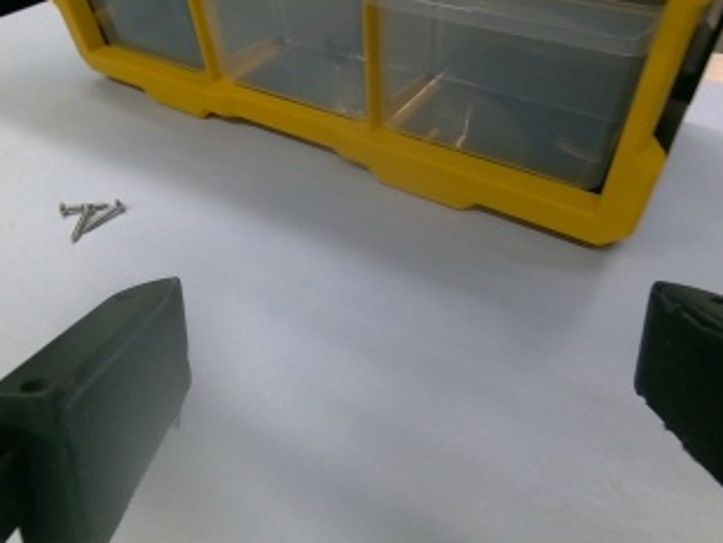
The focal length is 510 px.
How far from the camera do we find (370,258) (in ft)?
0.795

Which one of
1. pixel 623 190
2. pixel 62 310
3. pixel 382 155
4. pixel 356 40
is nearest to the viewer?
pixel 623 190

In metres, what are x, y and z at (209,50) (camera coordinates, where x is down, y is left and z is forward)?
(-0.134, 0.092, 0.308)

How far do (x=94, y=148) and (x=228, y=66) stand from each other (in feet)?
0.327

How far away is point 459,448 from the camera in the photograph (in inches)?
6.85

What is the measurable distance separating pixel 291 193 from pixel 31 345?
14.2 centimetres

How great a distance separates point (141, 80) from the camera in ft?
1.157

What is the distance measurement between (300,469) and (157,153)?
226 mm

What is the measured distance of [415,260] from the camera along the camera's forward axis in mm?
240

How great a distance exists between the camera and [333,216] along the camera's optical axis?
0.265 m

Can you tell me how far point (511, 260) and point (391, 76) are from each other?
0.107 metres

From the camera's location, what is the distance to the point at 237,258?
0.807 ft

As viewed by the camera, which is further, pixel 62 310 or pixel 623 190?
pixel 62 310

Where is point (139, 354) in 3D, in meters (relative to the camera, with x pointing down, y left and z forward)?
(0.013, 0.034, 0.077)

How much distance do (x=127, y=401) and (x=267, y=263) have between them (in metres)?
0.170

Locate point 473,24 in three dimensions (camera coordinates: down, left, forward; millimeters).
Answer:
(-98, -44, 199)

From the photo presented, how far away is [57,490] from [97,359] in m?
0.016

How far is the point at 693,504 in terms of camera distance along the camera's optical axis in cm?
15.7

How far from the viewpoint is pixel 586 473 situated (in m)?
0.166

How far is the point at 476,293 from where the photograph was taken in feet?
0.733

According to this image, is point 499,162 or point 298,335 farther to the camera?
point 499,162

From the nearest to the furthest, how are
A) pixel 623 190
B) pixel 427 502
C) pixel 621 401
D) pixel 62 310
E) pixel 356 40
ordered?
pixel 427 502
pixel 621 401
pixel 623 190
pixel 62 310
pixel 356 40

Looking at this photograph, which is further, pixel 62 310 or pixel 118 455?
pixel 62 310
